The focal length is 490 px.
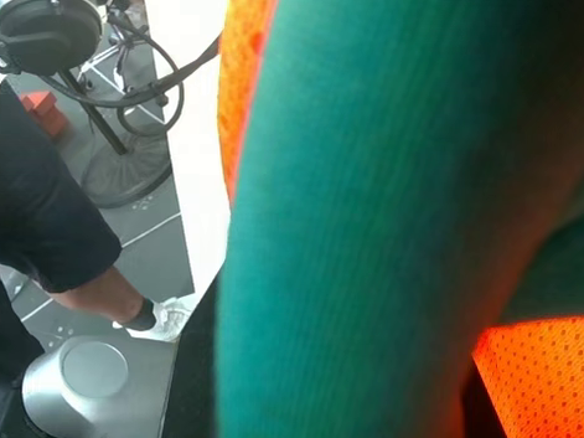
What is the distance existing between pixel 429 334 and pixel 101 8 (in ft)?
0.992

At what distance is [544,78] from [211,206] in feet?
1.096

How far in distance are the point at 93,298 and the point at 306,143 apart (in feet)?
3.096

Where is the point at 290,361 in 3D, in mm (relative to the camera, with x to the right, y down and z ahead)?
(0, 17, 58)

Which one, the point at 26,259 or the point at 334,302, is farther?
the point at 26,259

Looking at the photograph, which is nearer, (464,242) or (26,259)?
(464,242)

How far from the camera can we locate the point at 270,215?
5.7cm

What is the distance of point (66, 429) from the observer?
14.05 inches

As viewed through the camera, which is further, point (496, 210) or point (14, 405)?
point (14, 405)

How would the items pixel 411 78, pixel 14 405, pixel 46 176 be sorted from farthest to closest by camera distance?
pixel 46 176, pixel 14 405, pixel 411 78

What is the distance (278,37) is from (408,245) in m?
0.027

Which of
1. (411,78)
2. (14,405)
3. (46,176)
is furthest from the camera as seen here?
(46,176)

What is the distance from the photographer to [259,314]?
0.195ft

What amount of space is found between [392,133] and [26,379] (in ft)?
1.322

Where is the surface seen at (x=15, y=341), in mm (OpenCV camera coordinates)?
(-371, 165, 646)

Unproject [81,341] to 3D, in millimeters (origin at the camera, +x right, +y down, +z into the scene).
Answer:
(-167, 97, 384)

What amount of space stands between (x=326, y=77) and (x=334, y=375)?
0.034 m

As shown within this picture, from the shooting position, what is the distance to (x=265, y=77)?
5.4cm

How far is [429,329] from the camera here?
6.2cm

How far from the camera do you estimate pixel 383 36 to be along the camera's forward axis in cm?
5.0

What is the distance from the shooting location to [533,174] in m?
0.059

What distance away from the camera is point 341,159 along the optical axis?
53mm

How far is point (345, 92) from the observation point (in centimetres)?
5.2
